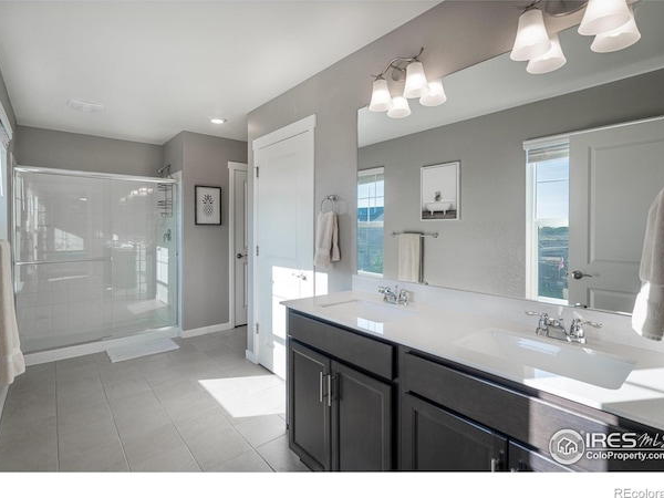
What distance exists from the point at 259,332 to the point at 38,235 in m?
2.44

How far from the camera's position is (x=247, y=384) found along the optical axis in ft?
9.48

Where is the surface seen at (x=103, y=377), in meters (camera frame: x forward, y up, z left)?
(3.05, -1.11, 1.96)

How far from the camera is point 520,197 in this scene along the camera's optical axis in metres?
1.54

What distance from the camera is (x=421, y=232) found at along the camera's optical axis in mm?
1945

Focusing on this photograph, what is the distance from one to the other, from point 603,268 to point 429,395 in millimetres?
806

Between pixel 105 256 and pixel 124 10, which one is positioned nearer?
pixel 124 10

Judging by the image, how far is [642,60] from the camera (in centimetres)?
123

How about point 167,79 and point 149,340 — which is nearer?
point 167,79

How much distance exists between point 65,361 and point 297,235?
8.84ft

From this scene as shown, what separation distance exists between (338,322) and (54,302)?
11.6ft

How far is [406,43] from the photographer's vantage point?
195 cm

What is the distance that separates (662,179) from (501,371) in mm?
854

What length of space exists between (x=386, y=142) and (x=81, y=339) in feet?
12.3

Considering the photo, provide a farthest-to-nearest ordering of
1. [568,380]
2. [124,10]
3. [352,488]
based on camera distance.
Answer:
[124,10], [568,380], [352,488]

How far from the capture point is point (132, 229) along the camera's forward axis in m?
4.09

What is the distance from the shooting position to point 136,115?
3.47 m

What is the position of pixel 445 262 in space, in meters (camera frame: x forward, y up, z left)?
(1.84, -0.07, -0.59)

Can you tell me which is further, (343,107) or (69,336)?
(69,336)

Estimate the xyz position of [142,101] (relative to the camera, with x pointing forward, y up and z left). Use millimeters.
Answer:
(3078, 1282, 1646)

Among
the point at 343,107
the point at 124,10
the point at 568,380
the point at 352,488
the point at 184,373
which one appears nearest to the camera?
the point at 352,488

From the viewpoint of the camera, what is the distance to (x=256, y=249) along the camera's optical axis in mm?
3267

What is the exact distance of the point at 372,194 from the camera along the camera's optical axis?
85.1 inches
